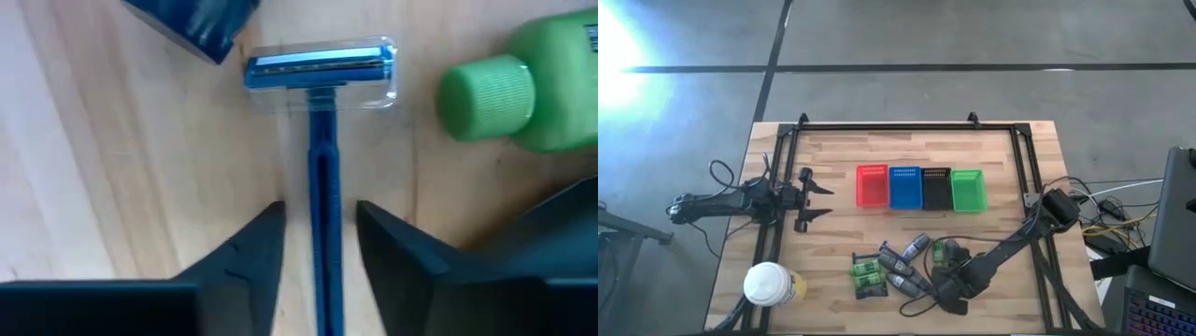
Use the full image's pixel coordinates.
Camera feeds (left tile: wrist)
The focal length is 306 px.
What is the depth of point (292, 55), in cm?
8.1
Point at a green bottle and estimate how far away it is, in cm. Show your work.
Pixel: (524, 98)
Opposite edges: (518, 30), (518, 144)
Size in the image = 144 - 30 = 114 px
Actual size ~ 3.2 cm
Distance from the camera = focal length * actual size / size in the image = 306 * 3.2 / 114 = 8.6 cm
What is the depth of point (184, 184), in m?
0.097
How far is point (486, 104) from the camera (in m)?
0.080
